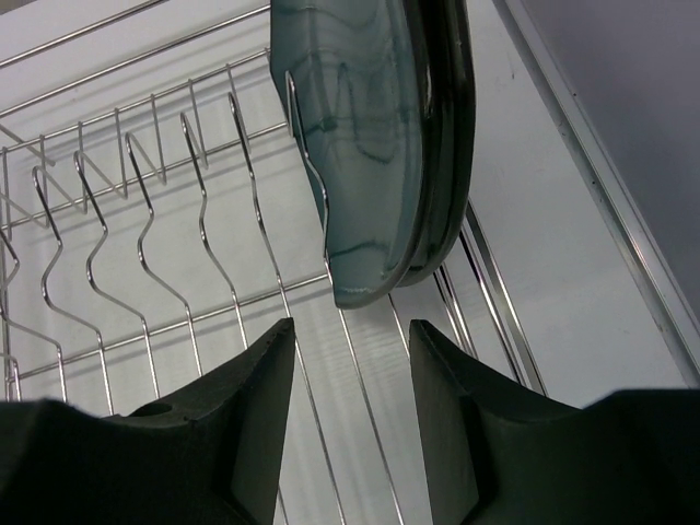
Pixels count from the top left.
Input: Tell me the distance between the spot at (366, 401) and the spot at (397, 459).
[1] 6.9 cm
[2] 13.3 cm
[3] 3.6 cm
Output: [3] 3.6 cm
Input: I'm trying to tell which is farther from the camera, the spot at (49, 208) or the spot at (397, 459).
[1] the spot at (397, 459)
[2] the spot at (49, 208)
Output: [2] the spot at (49, 208)
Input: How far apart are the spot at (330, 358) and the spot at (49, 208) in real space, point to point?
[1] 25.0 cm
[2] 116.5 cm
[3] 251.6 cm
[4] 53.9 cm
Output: [1] 25.0 cm
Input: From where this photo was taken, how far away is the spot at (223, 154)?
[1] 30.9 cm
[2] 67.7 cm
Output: [1] 30.9 cm
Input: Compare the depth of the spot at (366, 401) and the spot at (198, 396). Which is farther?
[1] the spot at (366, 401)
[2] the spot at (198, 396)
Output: [1] the spot at (366, 401)
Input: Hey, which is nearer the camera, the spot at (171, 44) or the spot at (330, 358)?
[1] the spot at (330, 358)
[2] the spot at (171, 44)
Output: [1] the spot at (330, 358)
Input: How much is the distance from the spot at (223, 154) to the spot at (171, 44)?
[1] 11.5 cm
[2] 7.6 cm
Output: [1] 11.5 cm
